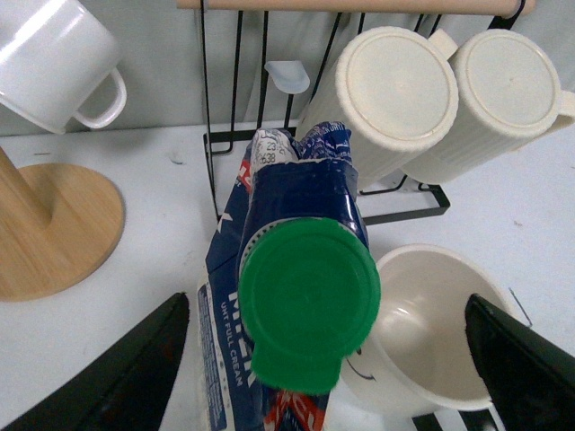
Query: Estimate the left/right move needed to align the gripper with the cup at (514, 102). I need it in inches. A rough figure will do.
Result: Right 5 in
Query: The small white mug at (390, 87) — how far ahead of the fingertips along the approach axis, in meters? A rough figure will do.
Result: Around 0.13 m
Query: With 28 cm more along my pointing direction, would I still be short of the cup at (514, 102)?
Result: No
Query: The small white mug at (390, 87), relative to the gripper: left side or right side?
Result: Right
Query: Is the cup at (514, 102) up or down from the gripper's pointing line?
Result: Up
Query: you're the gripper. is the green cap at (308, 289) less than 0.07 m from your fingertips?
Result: Yes
